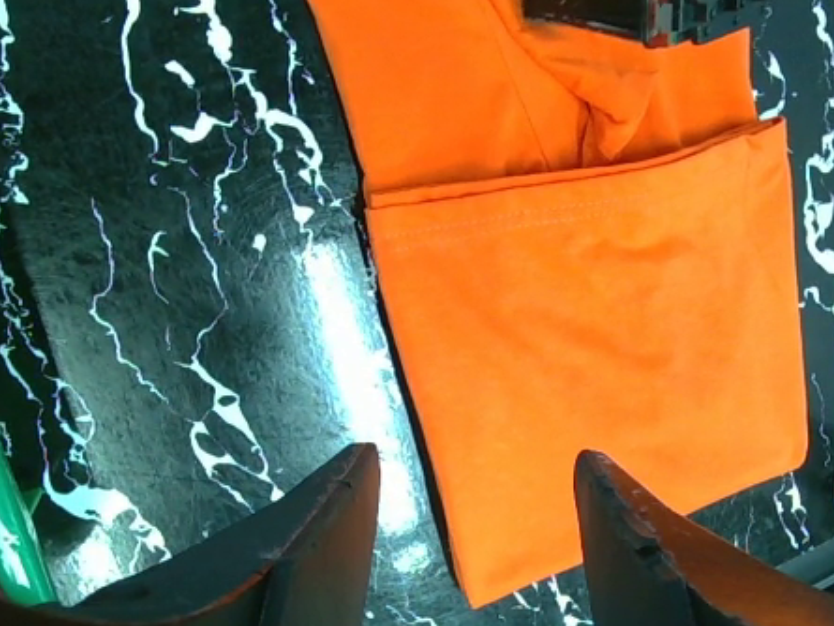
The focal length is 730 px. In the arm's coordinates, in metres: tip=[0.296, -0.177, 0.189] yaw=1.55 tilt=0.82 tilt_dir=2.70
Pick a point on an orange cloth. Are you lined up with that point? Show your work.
Orange cloth: at (581, 190)
Where the gripper would land if lowered vertically: (313, 360)
Offset right in the image ≈ 0.112 m
Offset up in the image ≈ 0.074 m
Image right, in the arm's axes = (cos(yaw), sin(yaw)) = (cos(1.55), sin(1.55)) = (0.021, 1.000)
Image up, in the arm's axes = (-sin(yaw), cos(yaw)) = (-1.000, 0.021)
Move = offset right × image right + offset up × image up = 0.112 × (0.021, 1.000) + 0.074 × (-1.000, 0.021) = (-0.072, 0.114) m
New position = tip + move = (0.296, -0.177) + (-0.072, 0.114) = (0.224, -0.063) m
Distance to move = √((-0.072)² + 0.114²) = 0.135 m
Lined up (within 0.02 m)? 0.135 ≥ 0.02, so no
